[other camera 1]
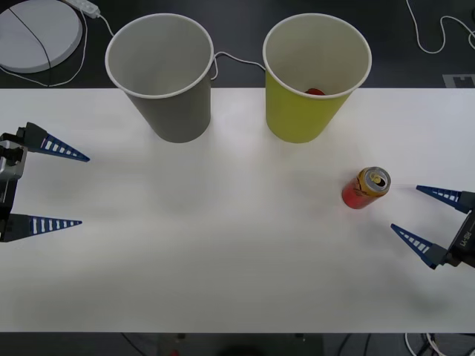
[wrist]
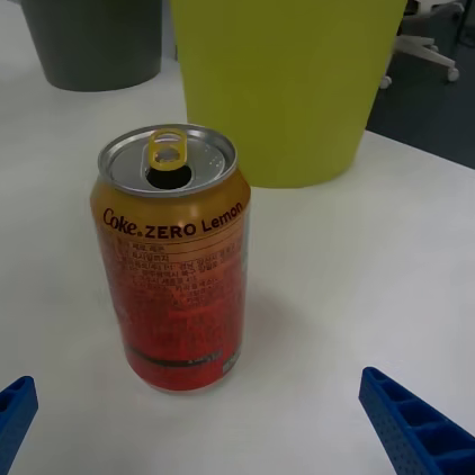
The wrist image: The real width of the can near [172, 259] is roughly 0.06 metres.
